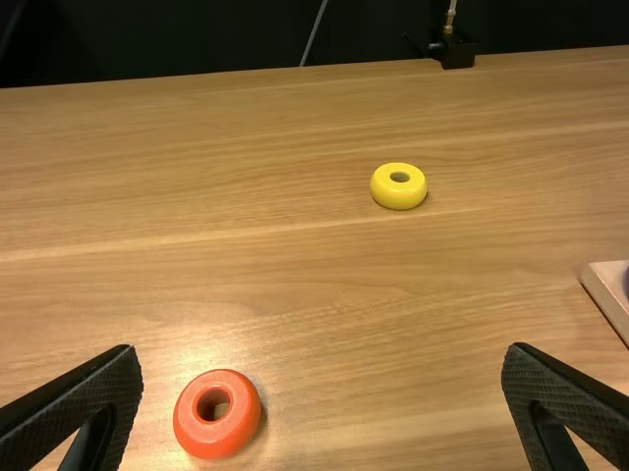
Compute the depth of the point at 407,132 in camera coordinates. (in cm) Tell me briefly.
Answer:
The point at 407,132 has a depth from the camera of 42.0 cm.
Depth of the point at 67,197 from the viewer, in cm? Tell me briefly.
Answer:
In this image, the depth of the point at 67,197 is roughly 34.9 cm.
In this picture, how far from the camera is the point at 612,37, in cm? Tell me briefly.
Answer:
The distance from the camera to the point at 612,37 is 68.1 cm.
